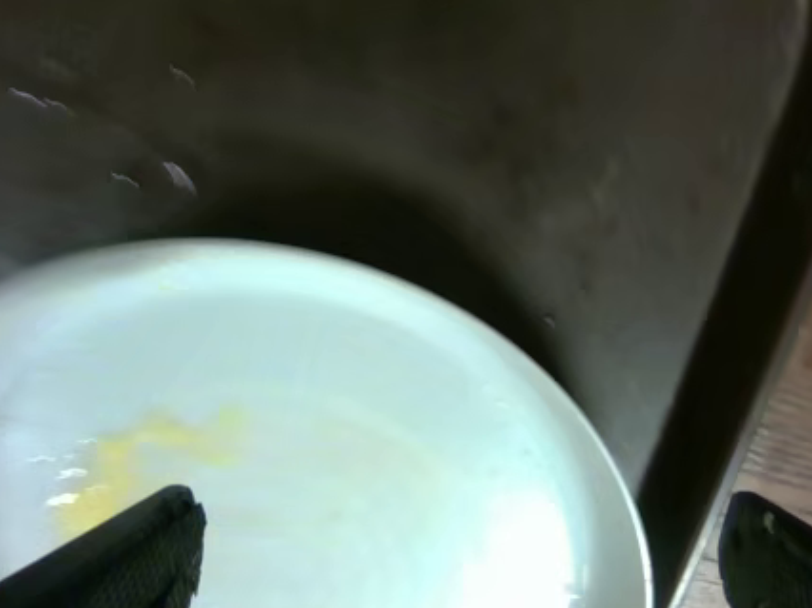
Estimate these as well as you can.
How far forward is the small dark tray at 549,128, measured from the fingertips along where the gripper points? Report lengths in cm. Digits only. 6.9
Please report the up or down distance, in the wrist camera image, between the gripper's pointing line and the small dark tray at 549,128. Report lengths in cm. up by 4.8
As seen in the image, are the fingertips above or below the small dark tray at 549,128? below
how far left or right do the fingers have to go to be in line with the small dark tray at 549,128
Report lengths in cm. right by 2.0
